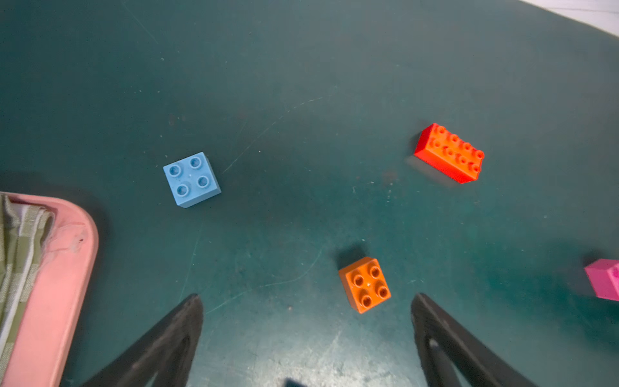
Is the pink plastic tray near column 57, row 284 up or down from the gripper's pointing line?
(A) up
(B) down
(B) down
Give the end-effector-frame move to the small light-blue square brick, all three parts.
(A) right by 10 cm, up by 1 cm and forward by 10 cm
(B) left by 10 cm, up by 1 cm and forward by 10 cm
(B) left by 10 cm, up by 1 cm and forward by 10 cm
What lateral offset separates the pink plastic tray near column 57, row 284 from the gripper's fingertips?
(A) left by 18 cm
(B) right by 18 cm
(A) left by 18 cm
